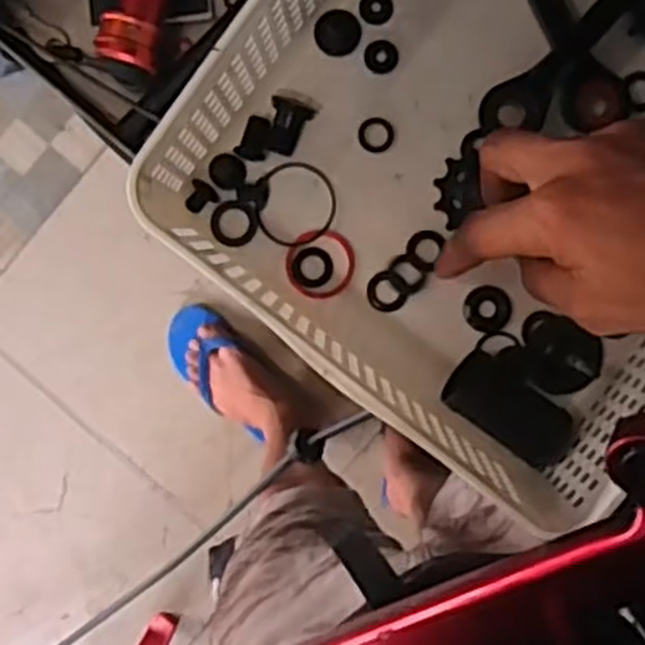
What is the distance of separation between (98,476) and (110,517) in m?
0.069

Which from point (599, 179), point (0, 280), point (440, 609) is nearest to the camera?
point (599, 179)

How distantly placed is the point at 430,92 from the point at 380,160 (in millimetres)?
42

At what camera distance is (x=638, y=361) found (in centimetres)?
41.8

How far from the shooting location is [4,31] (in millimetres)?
442

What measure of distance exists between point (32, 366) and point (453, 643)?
1093mm

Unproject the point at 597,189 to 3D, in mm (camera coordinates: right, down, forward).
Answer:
(105, -51, 329)

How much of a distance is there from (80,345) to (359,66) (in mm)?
1036

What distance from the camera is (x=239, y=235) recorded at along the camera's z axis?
43.2 cm

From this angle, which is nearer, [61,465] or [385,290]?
[385,290]

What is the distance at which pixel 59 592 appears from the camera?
1413 mm

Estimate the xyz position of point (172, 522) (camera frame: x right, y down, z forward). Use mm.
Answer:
(-236, 313, 1395)

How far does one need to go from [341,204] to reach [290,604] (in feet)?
1.075

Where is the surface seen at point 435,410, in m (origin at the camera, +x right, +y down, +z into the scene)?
(0.055, 0.043, 0.430)

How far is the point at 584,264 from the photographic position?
334mm

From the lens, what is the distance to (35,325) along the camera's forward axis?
1360 millimetres

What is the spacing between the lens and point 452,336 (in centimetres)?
44.0

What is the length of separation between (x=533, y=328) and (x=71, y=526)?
3.733ft

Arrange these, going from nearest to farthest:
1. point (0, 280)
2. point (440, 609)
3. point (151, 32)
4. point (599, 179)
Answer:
point (599, 179)
point (440, 609)
point (151, 32)
point (0, 280)

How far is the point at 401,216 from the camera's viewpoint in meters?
0.432

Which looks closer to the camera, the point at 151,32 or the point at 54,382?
the point at 151,32

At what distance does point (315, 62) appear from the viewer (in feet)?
1.408

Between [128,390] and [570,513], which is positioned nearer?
[570,513]
